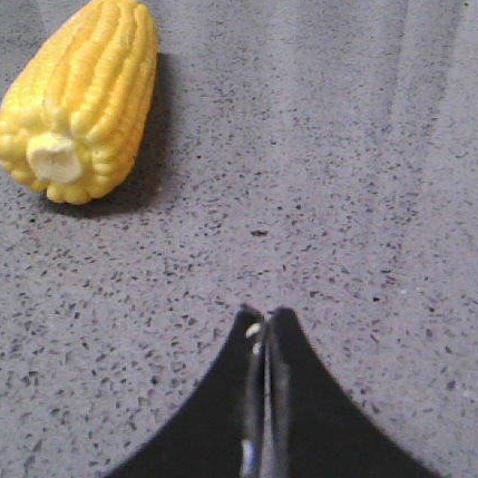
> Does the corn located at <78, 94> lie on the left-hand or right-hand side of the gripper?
Left
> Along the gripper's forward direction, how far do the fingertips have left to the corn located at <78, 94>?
About 0.096 m
